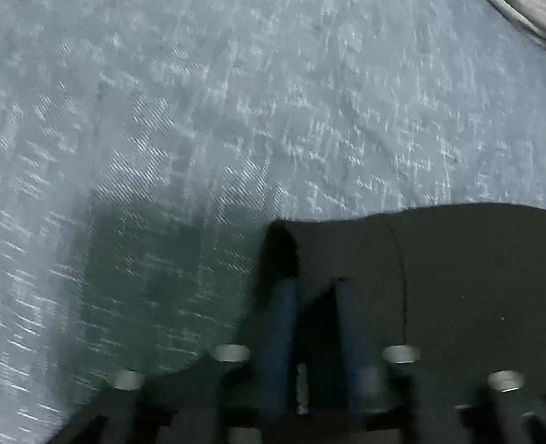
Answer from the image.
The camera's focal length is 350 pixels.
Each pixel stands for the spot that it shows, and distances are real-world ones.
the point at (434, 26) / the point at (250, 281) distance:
24.4 centimeters
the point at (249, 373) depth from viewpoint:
7.9 centimeters
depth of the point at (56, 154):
12.9 centimeters
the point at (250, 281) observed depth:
14.4 centimeters
